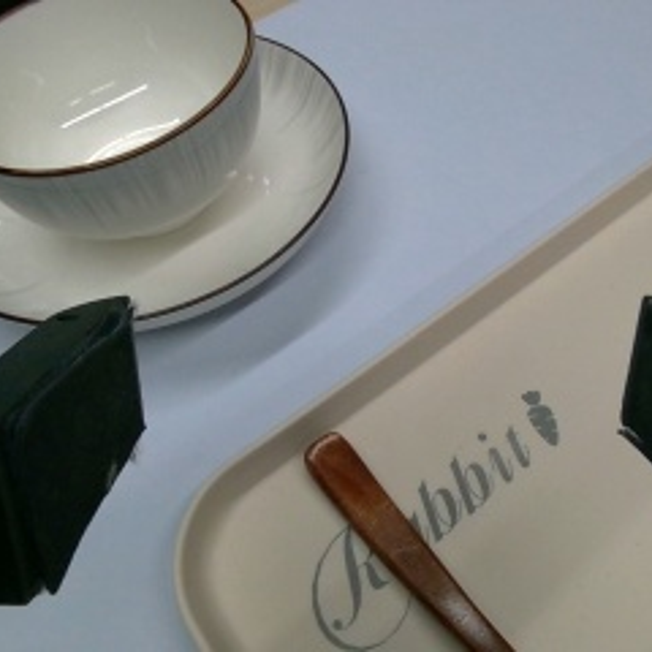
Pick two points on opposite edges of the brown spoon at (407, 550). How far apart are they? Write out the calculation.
Actual span ≈ 1.3 cm
Endpoints: (388, 566), (422, 539)
Span in the image = √((422 − 388)² + (566 − 539)²) = 43 px
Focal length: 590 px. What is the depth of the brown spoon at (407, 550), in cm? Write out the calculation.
Depth = focal length × actual span / span in the image = 590 × 1.3 / 43 = 17.8 cm
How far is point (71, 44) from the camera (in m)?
0.24
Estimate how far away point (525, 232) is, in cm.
24.3
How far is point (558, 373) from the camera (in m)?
0.20
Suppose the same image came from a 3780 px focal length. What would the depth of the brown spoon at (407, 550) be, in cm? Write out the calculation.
Depth = focal length × actual span / span in the image = 3780 × 1.3 / 43 = 114.3 cm
